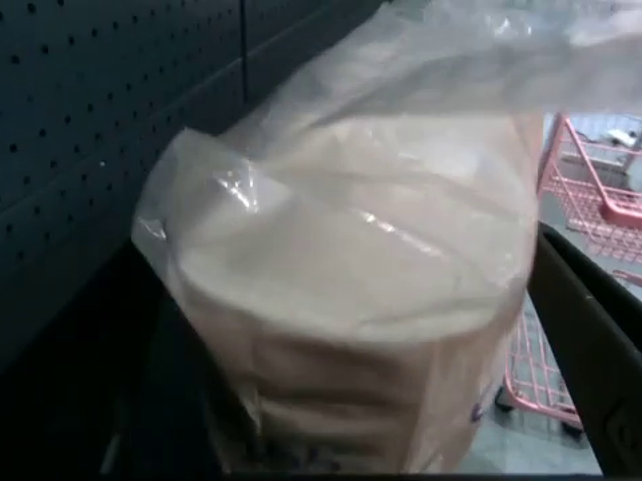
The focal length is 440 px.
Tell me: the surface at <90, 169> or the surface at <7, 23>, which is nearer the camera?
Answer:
surface at <7, 23>
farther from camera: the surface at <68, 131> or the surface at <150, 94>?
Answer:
surface at <150, 94>
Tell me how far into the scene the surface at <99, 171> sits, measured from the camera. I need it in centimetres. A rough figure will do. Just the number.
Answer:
37
